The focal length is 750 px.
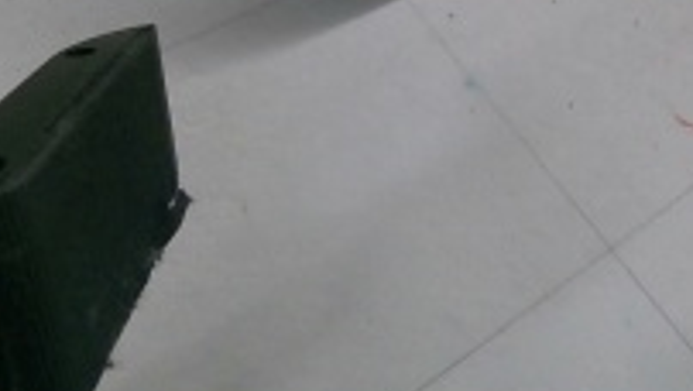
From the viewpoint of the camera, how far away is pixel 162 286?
150mm

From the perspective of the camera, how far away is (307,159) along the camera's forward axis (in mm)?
163

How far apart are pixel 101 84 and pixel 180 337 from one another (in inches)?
2.83

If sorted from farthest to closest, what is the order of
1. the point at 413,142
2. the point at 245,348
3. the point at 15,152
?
the point at 413,142 > the point at 245,348 > the point at 15,152

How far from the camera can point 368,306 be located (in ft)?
0.49

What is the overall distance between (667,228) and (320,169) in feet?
0.26

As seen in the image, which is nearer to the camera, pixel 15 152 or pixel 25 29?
pixel 15 152

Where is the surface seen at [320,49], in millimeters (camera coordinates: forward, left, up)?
(175, 6, 34)

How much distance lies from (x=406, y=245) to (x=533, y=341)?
0.03 m

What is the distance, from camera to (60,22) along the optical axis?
17.3 centimetres

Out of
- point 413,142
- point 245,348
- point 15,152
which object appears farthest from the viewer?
point 413,142

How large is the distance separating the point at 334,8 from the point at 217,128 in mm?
43

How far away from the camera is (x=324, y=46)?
0.576 ft

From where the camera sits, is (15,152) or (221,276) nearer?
(15,152)

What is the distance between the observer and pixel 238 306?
14.9 centimetres

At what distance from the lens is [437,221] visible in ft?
0.52

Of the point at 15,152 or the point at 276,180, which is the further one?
the point at 276,180

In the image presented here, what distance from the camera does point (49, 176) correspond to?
7.4cm

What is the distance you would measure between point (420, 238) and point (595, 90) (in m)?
0.06

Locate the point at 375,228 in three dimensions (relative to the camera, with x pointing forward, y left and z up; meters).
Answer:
(0.158, -0.006, -0.007)

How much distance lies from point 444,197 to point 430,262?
15 mm

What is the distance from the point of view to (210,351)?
14.5 centimetres

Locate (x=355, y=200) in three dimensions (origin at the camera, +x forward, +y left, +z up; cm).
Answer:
(16.0, -0.2, -0.1)
